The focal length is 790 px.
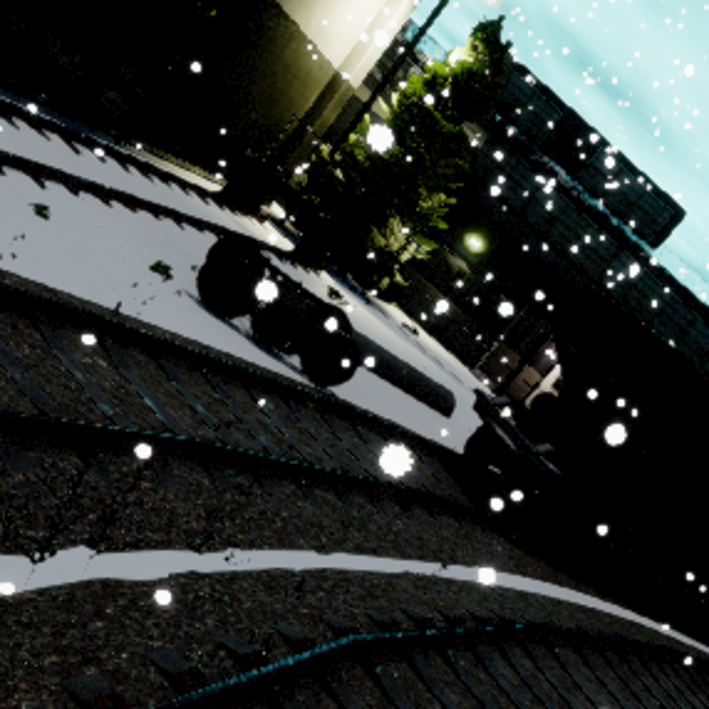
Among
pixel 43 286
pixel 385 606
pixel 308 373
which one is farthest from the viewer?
pixel 308 373

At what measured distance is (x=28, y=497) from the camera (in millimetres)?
6219

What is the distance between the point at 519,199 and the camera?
102ft

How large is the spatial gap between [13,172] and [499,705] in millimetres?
10033

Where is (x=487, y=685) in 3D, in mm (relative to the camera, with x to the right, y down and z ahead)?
(1405, 3557, 7975)

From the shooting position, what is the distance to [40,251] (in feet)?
36.9

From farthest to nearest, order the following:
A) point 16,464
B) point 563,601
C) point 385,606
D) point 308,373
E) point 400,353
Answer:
point 400,353 > point 308,373 > point 563,601 > point 385,606 > point 16,464

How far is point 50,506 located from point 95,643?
4.65 feet

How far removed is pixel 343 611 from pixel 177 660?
2.41 metres

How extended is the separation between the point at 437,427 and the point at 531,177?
1597 cm

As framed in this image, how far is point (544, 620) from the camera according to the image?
10.9 m

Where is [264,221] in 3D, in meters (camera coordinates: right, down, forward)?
(-2.37, -3.66, 25.43)

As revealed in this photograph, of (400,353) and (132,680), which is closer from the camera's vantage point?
(132,680)

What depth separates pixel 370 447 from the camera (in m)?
12.7

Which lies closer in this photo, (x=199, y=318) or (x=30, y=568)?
(x=30, y=568)

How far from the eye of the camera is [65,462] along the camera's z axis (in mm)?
6830

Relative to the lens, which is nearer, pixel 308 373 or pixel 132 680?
pixel 132 680

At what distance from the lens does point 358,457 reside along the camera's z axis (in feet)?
39.0

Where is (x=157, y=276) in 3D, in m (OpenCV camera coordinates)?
(-2.92, -1.07, 13.72)

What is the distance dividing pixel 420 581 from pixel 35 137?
1066cm

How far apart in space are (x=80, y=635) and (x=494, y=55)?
84.2 feet

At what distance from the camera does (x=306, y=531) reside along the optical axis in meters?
8.70

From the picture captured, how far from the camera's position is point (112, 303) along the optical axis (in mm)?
11269
